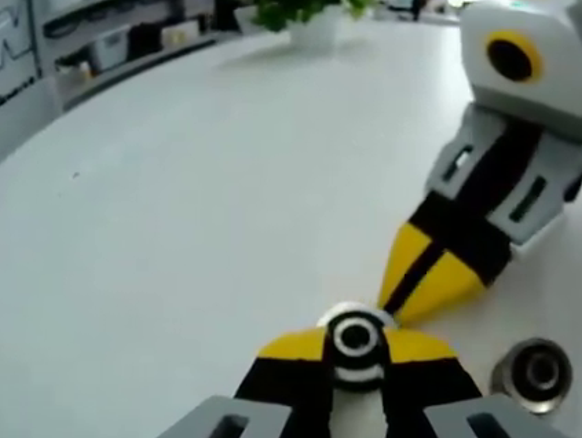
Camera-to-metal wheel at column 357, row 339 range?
Around 125 millimeters.
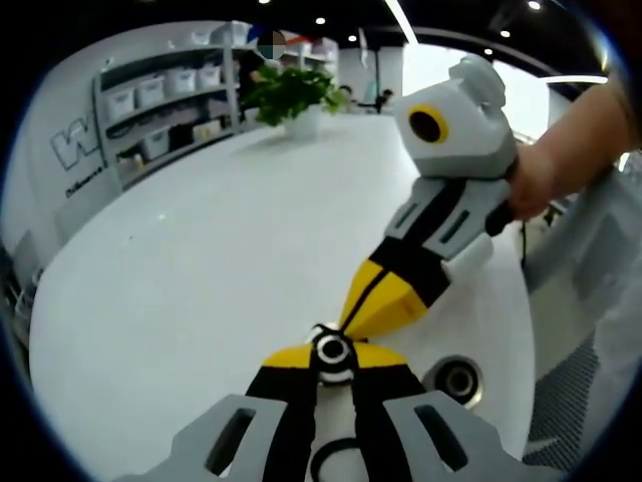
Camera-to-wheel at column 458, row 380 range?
Around 93 millimeters.
